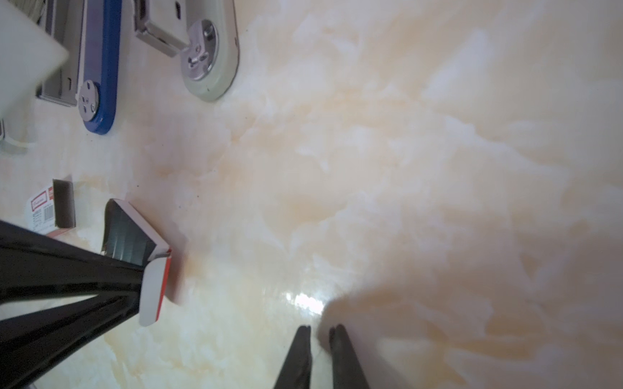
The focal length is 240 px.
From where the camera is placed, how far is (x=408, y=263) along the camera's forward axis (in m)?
0.084

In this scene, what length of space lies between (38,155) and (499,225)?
15.54 inches

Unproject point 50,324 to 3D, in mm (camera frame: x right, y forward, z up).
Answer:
(-118, 112, -55)

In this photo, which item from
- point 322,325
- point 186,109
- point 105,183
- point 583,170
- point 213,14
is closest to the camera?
point 583,170

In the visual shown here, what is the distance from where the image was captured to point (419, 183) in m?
0.083

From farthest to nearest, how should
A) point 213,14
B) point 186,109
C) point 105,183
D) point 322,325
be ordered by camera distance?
1. point 105,183
2. point 186,109
3. point 213,14
4. point 322,325

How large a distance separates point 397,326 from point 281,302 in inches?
2.03

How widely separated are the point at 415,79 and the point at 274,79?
6.4cm

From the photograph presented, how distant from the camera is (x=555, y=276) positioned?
6.5 cm

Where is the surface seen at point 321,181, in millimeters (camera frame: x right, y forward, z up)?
(5, 102, 5)

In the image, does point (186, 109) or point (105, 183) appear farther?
point (105, 183)

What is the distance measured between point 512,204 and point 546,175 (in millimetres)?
11

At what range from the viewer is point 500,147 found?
0.073 m

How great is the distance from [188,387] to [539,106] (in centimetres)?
20.2

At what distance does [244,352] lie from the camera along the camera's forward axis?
0.120 metres

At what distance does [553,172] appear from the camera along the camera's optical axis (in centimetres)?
6.6

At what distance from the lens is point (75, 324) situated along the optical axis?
11.5 cm

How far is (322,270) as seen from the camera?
10.1 cm

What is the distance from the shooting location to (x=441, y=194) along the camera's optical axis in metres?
0.080

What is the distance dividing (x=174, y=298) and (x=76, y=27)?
0.186m

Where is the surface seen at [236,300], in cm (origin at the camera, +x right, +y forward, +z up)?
(-3.8, 12.4, -5.1)

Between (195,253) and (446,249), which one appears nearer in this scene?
(446,249)

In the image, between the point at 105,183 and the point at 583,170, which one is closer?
the point at 583,170
